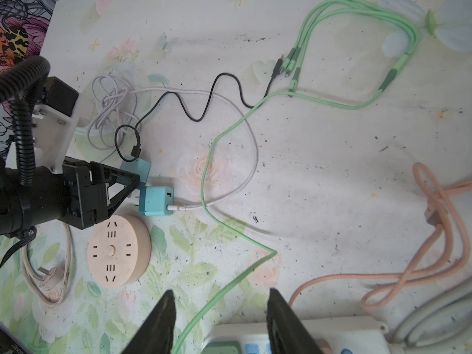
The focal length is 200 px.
- the round pink socket at pixel [118, 251] left or right of hand: left
- wrist-cam end effector alignment to the white power strip at pixel [342, 334] (centimetres; positive means right and up): [12, -12]
- fingertip-to-teal plug at pixel [138, 165] distance (centimetres): 26
- the round pink socket at pixel [118, 251] along-axis offset from fingertips (centimetres): 16
- distance camera to the white power strip at pixel [342, 334] (centimetres): 19
